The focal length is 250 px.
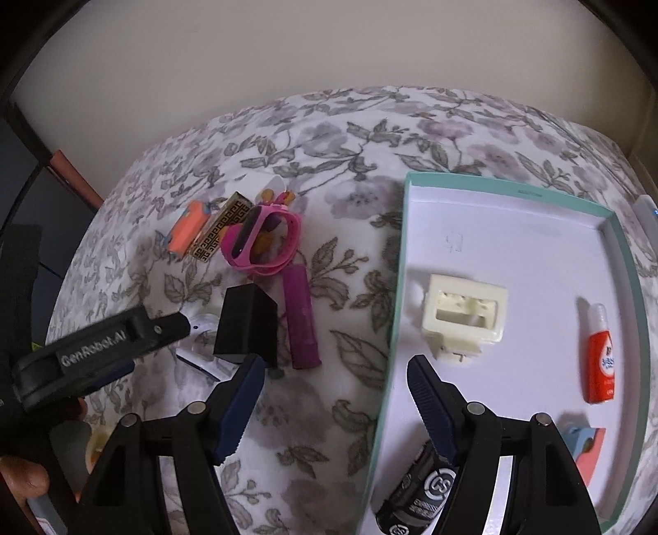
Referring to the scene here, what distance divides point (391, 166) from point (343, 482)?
0.276 m

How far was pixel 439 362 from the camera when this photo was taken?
0.487 feet

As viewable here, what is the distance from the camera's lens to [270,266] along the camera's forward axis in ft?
0.643

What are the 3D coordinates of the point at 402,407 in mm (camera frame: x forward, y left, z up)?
(143, -43, -74)

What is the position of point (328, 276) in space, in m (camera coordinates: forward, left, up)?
(0.196, 0.004, 0.010)

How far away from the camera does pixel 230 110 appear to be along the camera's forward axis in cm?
43.4

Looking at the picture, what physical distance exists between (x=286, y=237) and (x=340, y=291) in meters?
0.077

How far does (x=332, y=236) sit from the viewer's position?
212 mm

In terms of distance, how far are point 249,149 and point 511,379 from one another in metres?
0.404

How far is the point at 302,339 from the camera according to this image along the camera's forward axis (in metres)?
0.171

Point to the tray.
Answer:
(397, 288)

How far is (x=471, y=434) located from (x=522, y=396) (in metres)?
0.105

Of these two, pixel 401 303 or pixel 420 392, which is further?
pixel 401 303

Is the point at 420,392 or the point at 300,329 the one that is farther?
the point at 300,329

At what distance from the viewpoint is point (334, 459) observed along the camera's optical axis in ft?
0.457

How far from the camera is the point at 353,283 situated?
0.620ft

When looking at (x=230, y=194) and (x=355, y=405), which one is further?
(x=230, y=194)

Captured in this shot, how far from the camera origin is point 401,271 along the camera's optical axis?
0.153 m
